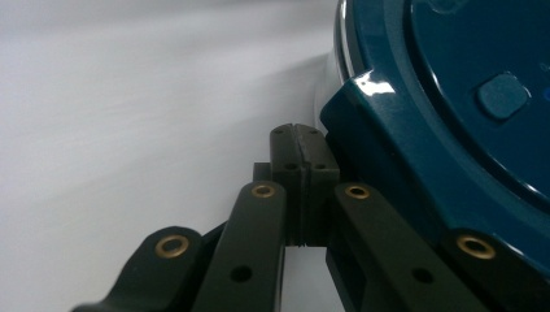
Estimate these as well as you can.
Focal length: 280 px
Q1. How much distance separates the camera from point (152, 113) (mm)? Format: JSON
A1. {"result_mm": 123}

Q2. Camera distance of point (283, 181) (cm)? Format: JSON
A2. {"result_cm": 8.4}

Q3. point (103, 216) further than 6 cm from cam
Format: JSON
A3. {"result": true}

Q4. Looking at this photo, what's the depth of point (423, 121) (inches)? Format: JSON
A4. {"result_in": 3.2}

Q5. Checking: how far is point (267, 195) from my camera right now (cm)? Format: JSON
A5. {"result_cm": 7.7}

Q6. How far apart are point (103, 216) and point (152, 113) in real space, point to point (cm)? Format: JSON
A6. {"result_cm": 4.6}

